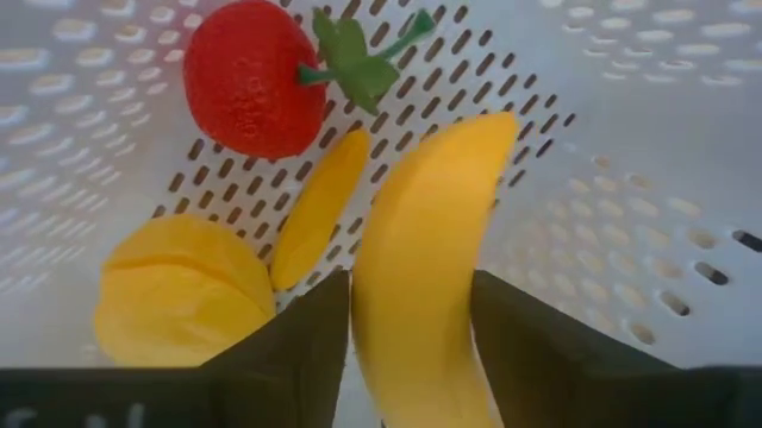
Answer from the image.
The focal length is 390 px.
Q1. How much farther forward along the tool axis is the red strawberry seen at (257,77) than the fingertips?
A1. 0.9 centimeters

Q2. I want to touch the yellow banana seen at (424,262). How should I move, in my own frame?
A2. 0.1 centimeters right, then 1.2 centimeters up, then 1.2 centimeters back

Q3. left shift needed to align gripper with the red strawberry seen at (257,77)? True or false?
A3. true

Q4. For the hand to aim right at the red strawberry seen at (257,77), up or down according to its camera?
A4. up

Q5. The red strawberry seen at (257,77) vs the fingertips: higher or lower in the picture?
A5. higher

